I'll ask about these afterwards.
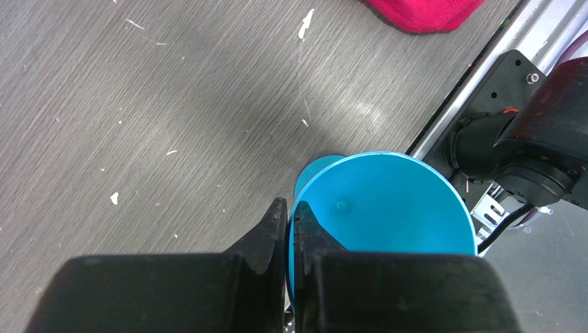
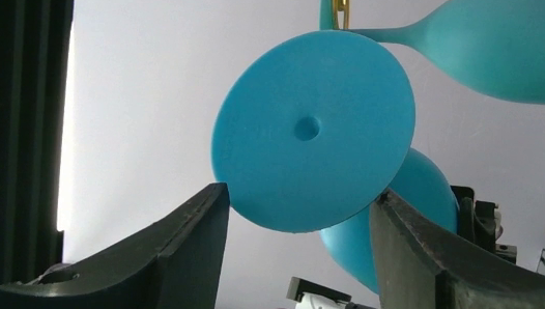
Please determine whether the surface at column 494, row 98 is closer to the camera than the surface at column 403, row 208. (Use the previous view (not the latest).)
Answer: Nope.
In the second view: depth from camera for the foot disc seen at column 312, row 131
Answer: 14.1 cm.
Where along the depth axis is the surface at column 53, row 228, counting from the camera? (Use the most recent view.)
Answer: 248.6 cm.
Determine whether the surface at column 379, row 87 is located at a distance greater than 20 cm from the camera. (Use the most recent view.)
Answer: Nope.
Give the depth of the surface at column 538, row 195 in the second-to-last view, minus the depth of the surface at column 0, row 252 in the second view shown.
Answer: -203.1 cm.
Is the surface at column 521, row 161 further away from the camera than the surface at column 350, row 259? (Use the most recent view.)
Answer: Yep.
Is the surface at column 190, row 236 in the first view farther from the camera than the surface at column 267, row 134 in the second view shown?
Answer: Yep.
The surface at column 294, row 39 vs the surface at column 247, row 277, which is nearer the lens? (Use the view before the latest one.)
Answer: The surface at column 247, row 277.
